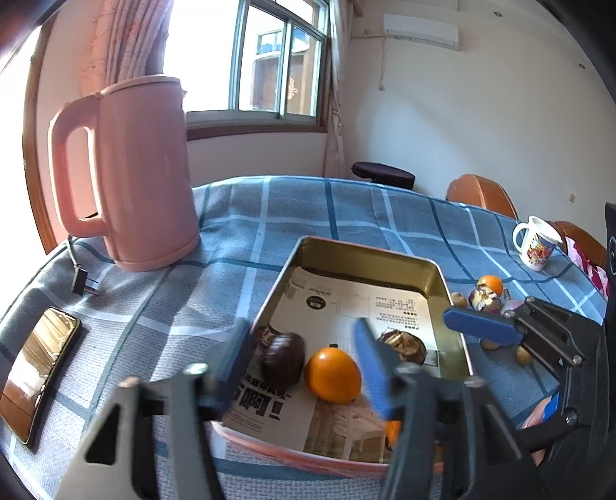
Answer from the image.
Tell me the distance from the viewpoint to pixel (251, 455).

4.0 inches

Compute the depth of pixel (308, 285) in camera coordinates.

9.5 inches

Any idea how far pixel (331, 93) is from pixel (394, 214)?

84.4 inches

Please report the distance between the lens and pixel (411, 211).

14.7 inches

